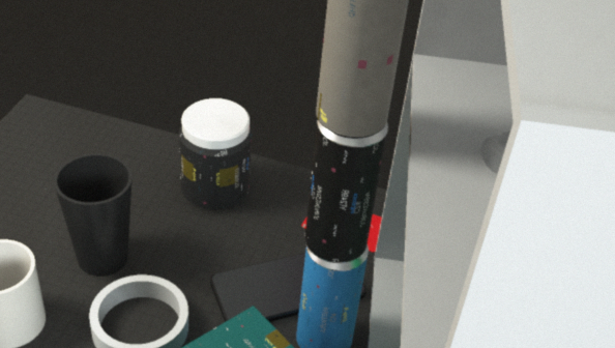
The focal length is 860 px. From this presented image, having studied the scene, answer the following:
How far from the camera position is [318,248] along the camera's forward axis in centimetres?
70.6

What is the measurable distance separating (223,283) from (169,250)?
77mm

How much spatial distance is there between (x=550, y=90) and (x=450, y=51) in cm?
47.1

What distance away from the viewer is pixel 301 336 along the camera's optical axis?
795 mm

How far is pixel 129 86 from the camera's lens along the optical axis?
251.3 centimetres

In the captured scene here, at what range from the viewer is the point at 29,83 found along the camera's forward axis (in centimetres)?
248.8

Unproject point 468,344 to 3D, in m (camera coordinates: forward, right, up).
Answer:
(0.317, 0.059, -0.062)

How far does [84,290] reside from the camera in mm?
844

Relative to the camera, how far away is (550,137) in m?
0.251

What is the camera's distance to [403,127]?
2.566ft

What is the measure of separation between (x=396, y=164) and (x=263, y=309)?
0.623 ft

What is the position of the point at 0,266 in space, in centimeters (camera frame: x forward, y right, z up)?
(80.0, -28.8, -8.7)

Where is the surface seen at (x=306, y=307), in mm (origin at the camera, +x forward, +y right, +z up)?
(764, 0, -118)

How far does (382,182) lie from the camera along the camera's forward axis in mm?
2282

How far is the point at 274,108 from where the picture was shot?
248.8 centimetres
